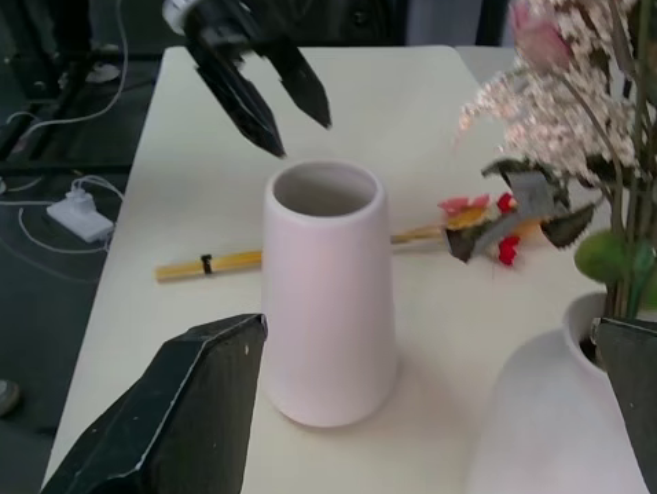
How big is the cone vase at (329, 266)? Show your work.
Actual span: about 14.6 cm
Endpoints: (329, 161), (329, 427)
Span in pixels = 427 - 161 = 266 px
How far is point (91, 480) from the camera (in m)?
0.056
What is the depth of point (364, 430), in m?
0.315
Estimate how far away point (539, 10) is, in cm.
14.9
